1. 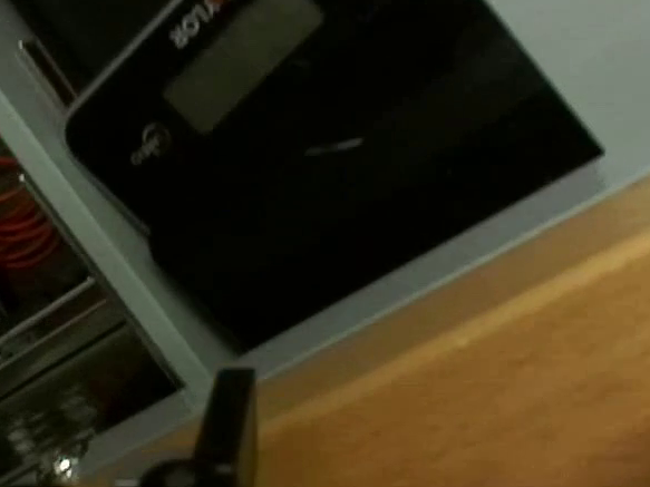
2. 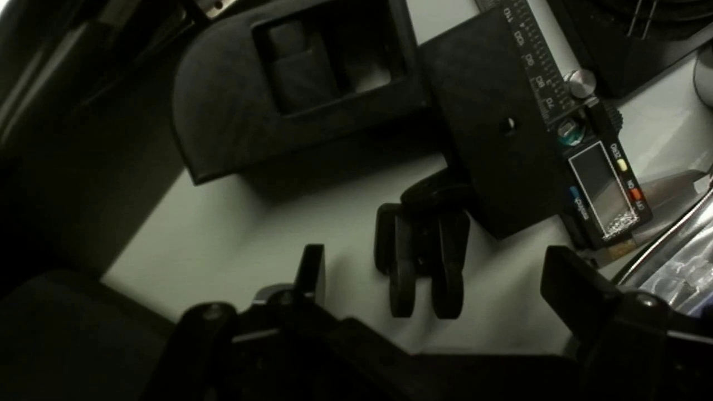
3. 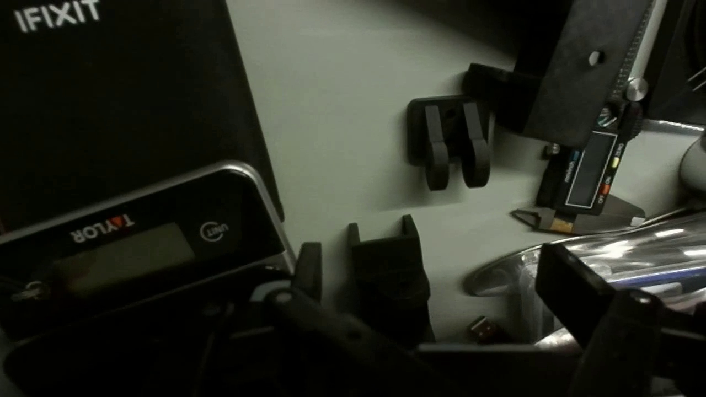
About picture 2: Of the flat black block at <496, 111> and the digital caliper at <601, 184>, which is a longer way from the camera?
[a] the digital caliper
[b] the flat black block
a
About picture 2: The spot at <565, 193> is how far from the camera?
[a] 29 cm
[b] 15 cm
b
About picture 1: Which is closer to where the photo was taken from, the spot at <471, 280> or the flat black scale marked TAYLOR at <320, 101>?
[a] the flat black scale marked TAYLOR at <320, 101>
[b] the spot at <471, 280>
b
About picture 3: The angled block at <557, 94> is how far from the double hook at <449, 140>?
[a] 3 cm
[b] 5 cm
b
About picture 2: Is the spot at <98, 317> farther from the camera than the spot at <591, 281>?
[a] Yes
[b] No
a
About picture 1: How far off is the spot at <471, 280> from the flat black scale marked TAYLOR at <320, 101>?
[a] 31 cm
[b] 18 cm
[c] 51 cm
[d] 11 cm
d
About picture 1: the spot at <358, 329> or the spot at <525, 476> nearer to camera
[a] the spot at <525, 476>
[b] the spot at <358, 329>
a
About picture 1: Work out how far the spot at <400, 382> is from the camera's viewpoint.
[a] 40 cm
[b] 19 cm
b
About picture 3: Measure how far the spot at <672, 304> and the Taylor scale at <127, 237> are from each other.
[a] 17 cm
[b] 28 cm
b
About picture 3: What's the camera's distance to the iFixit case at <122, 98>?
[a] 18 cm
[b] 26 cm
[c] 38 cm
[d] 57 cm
a
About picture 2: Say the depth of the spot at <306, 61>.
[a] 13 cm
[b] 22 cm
a
